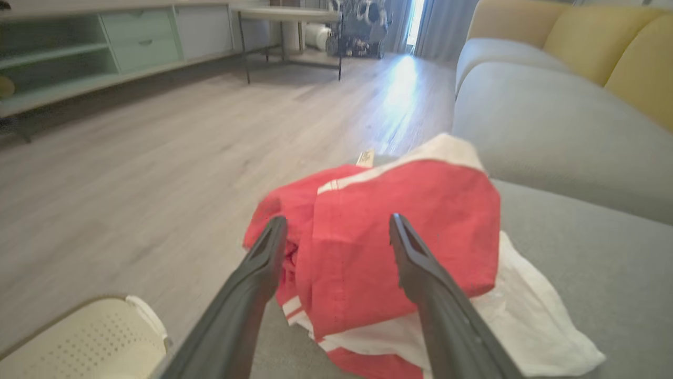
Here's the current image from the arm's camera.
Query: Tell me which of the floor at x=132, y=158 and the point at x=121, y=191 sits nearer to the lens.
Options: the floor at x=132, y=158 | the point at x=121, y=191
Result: the point at x=121, y=191
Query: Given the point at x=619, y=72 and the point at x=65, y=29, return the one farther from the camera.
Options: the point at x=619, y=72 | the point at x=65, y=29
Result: the point at x=65, y=29
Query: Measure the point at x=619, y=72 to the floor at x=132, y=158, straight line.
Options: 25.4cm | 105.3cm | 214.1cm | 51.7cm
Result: 214.1cm
